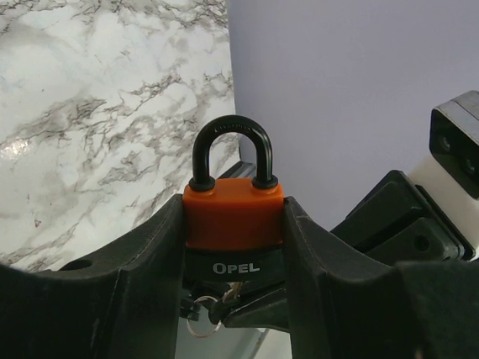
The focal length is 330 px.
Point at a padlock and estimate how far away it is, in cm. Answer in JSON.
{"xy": [232, 213], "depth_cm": 13.3}
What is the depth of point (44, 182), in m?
0.34
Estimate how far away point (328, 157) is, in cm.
67.0
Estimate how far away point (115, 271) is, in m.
0.07
